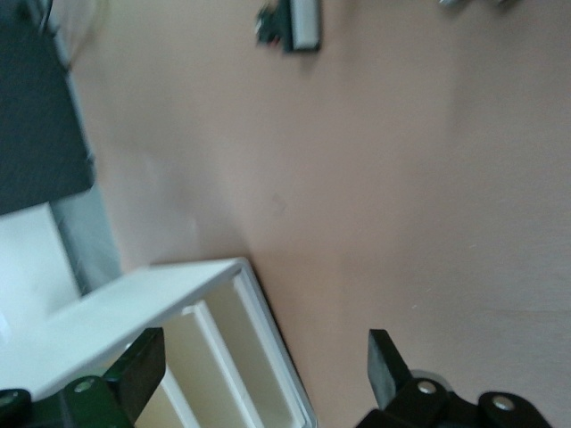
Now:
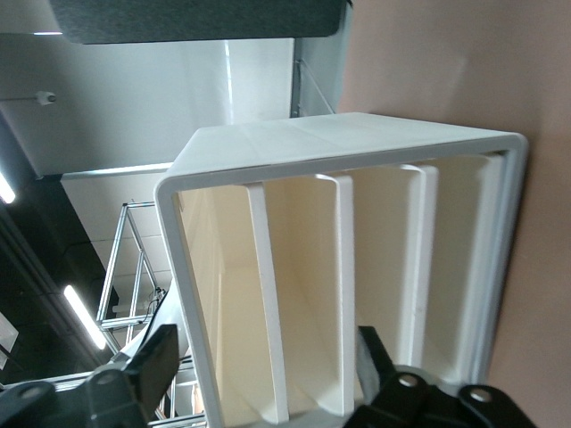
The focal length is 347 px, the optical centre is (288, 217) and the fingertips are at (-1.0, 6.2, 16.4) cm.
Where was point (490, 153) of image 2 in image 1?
[233, 274]
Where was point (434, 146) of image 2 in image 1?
[197, 288]
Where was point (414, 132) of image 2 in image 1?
[183, 280]
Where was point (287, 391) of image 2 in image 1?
out of view
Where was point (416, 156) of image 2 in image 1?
[189, 300]
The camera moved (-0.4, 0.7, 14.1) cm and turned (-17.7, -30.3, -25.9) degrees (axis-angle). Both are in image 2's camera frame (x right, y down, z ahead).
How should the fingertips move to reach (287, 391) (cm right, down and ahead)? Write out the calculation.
Match in image 1: out of view, so can't triangulate
Depth ≈ 36.5 cm
Right of the camera ≈ -0.1 cm
Down from the camera ≈ 18.5 cm
From the fingertips = (right, down, depth) − fingertips = (-0.1, 18.5, 36.5) − (-1.0, 6.2, 16.4) = (0.9, 12.3, 20.1) cm
Between the fingers? no
